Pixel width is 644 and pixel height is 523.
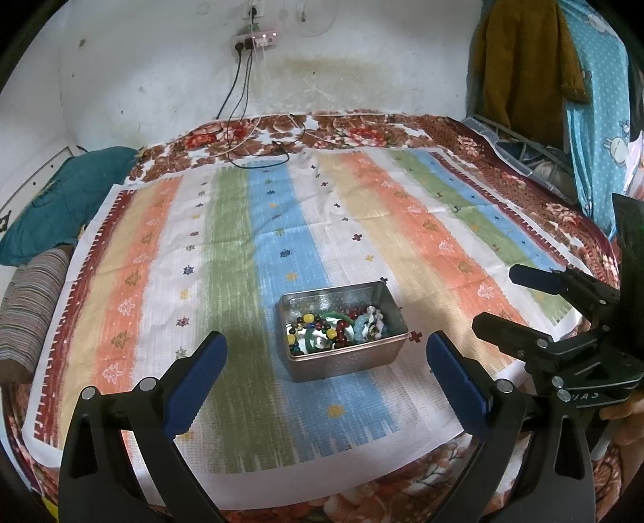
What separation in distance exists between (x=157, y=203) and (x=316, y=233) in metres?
0.48

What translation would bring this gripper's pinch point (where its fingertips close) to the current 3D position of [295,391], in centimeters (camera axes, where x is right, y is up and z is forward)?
(-3.7, -11.8, 14.1)

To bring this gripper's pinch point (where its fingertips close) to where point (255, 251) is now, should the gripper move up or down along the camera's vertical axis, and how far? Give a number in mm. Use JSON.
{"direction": "up", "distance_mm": 62}

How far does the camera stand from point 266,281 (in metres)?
0.40

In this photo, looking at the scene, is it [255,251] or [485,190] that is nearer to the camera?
[255,251]

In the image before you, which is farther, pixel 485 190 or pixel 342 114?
pixel 342 114

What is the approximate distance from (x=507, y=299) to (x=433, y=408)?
11.00 inches

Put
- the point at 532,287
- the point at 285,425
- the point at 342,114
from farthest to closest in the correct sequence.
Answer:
1. the point at 342,114
2. the point at 285,425
3. the point at 532,287

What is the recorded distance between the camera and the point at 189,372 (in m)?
0.08

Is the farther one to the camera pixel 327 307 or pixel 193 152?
pixel 193 152

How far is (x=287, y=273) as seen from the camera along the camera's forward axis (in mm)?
419

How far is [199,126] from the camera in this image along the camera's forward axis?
0.84 metres

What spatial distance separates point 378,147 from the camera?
88.1 cm

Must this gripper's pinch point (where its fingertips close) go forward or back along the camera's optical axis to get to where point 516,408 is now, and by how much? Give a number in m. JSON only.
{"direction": "back", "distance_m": 0.080}

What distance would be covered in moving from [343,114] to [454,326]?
1.01 metres

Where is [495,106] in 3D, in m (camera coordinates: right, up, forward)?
(0.865, 0.817, 0.844)

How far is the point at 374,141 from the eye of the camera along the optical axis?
2.930ft

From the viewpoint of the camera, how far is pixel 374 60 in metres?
0.83

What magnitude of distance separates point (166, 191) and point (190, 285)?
1.410ft

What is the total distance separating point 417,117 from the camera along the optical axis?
40.99 inches

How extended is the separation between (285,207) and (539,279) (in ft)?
1.67

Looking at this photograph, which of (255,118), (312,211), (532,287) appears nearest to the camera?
(532,287)

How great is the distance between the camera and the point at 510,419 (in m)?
0.05

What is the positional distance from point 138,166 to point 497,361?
1202 mm

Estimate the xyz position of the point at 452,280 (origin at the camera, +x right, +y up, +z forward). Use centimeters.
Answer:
(23.4, -2.8, 41.6)

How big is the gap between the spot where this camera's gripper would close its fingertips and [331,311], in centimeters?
22.0

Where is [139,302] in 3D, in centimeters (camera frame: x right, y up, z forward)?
(-33.0, -6.6, 34.4)
